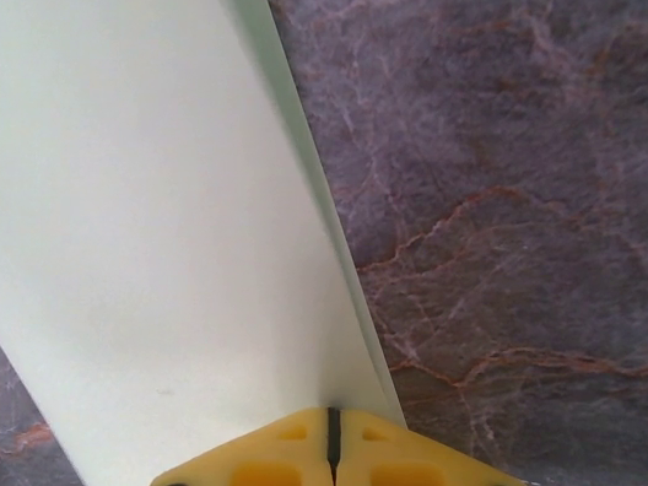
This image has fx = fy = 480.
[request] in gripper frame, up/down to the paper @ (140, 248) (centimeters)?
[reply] up: 3.2
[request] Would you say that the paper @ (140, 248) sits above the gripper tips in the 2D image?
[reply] Yes.
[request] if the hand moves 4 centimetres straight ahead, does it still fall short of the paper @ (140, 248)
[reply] No.
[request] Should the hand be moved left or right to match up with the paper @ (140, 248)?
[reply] left
